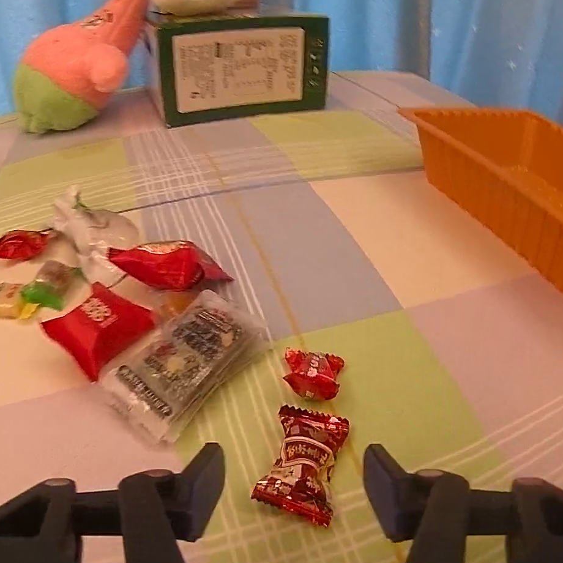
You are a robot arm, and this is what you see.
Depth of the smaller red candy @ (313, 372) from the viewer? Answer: About 21.8 cm.
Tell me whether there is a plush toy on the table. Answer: Yes, there is.
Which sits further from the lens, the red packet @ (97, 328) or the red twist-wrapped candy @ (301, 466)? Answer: The red packet.
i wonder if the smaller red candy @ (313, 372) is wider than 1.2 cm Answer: Yes.
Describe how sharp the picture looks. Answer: Somewhat soft, with little fine detail.
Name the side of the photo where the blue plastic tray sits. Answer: The tray is orange, not blue; it's on the right.
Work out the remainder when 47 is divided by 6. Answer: 5
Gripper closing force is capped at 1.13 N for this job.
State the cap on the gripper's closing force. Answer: 1.13 N
